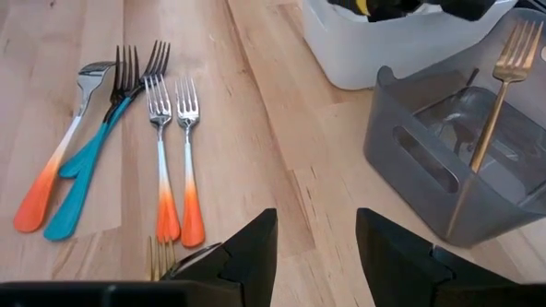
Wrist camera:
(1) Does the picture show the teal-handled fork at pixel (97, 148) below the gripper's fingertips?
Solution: no
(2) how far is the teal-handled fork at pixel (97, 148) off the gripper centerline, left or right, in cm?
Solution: 18.4 cm to the left
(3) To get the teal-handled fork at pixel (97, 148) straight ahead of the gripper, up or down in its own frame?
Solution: down
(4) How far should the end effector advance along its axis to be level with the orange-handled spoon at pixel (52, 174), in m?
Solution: about 0.130 m
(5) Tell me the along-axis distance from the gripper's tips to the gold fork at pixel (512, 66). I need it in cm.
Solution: about 17.5 cm
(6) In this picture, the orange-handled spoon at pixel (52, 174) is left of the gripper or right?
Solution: left
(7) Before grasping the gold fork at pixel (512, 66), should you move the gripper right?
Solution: yes
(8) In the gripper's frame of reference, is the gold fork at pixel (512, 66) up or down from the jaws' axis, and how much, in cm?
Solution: 4.7 cm up
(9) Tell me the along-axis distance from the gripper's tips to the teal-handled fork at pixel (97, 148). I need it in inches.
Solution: about 6.2 in
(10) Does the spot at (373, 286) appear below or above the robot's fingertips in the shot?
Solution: below
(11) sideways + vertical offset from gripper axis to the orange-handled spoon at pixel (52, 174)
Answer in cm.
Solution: 20.9 cm to the left, 3.5 cm down
